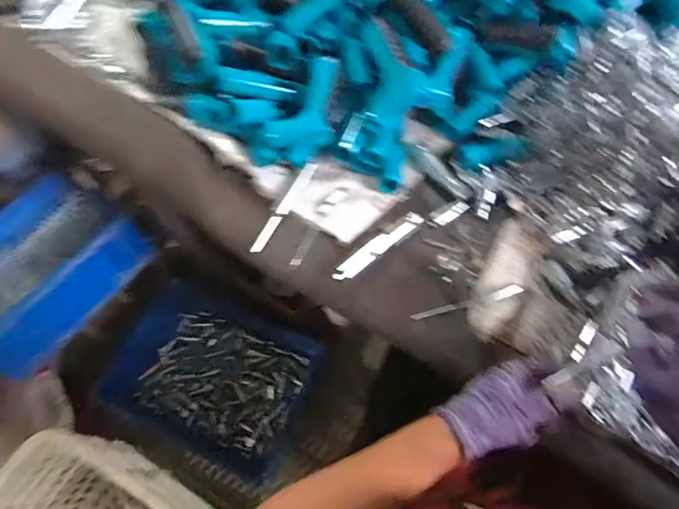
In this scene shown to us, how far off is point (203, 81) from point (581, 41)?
524mm

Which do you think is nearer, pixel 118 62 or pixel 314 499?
pixel 314 499

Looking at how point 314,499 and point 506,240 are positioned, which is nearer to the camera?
point 314,499

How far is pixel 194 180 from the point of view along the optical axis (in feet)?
1.72

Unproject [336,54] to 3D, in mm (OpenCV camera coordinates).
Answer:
(-3, -263, 551)

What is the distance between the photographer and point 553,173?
534 mm

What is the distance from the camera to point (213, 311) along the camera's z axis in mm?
1113

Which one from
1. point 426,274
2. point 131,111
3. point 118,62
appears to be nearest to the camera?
point 426,274

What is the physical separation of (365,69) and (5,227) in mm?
781

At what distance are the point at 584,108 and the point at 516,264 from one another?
23.2 cm

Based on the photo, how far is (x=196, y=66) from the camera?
0.55 metres

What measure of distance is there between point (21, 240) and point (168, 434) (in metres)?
0.49

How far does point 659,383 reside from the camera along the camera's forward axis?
1.056 ft

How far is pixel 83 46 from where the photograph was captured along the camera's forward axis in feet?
2.19

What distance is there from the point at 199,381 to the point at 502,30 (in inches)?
35.64

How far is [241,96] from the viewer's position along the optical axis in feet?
1.79

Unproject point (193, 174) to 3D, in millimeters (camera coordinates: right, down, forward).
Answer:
(-182, -100, 526)

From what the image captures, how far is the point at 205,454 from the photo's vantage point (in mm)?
907

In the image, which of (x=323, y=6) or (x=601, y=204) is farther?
(x=323, y=6)

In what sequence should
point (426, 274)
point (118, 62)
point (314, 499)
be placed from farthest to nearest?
point (118, 62)
point (426, 274)
point (314, 499)

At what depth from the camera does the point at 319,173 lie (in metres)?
0.56

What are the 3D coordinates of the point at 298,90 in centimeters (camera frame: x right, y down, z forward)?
(-5.3, -21.5, 55.0)

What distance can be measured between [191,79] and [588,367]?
59.1 cm
